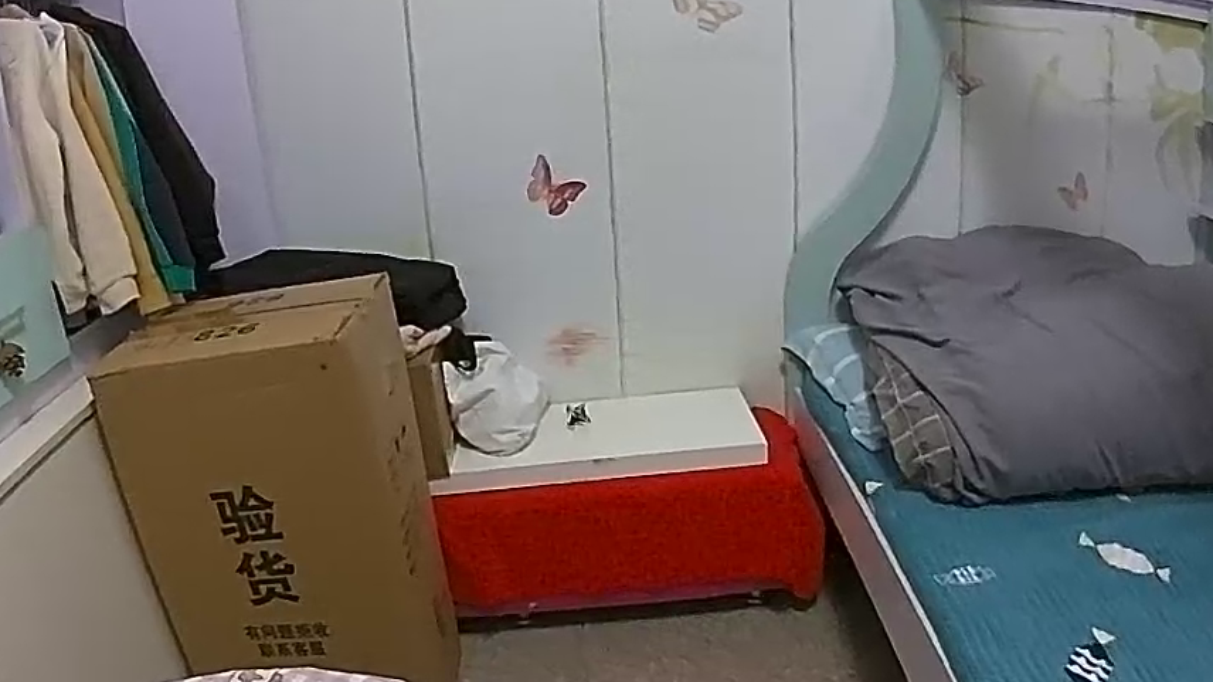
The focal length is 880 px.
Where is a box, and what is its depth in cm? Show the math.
Pixel: (428, 389)
Edges: (418, 345), (445, 476)
Size in the image = sqrt((445 - 418)^2 + (476 - 345)^2) = 134 px
True size ≈ 25.8 cm
Distance = focal length * true size / size in the image = 880 * 25.8 / 134 = 169.4 cm
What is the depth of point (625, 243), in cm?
181.3
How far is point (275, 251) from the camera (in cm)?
173.2
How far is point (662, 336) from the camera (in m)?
1.91
